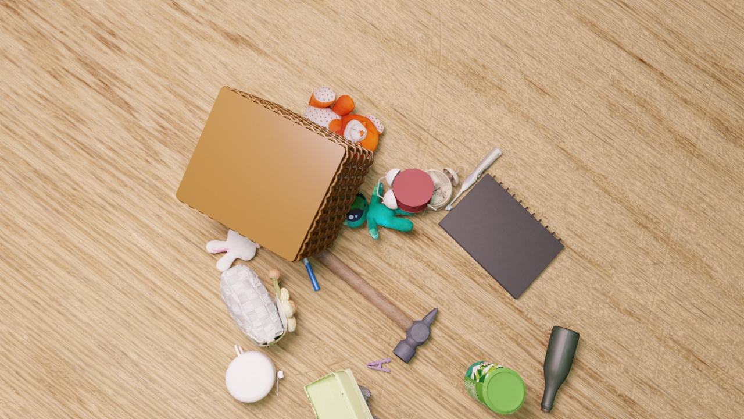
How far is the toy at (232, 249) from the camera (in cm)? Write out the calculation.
Edges: (217, 269), (260, 246)
Physical size parallel to the image plane ≈ 10.1 cm
Apparent size = √((260 - 217)² + (269 - 246)²) = 49 px
Focal length ≈ 530 px
Depth = focal length · physical size / apparent size = 530 · 10.1 / 49 = 109.2 cm
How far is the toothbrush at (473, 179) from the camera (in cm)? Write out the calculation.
Edges: (500, 148), (445, 207)
Physical size parallel to the image plane ≈ 17.7 cm
Apparent size = √((500 - 445)² + (207 - 148)²) = 81 px
Depth = focal length · physical size / apparent size = 530 · 17.7 / 81 = 115.8 cm
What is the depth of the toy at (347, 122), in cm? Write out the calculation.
Edges: (309, 97), (380, 135)
Physical size parallel to the image plane ≈ 16.9 cm
Apparent size = √((380 - 309)² + (135 - 97)²) = 81 px
Depth = focal length · physical size / apparent size = 530 · 16.9 / 81 = 110.6 cm
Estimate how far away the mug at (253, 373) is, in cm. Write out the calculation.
Edges: (259, 351), (242, 402)
Physical size parallel to the image plane ≈ 10.5 cm
Apparent size = √((259 - 242)² + (402 - 351)²) = 54 px
Depth = focal length · physical size / apparent size = 530 · 10.5 / 54 = 103.1 cm
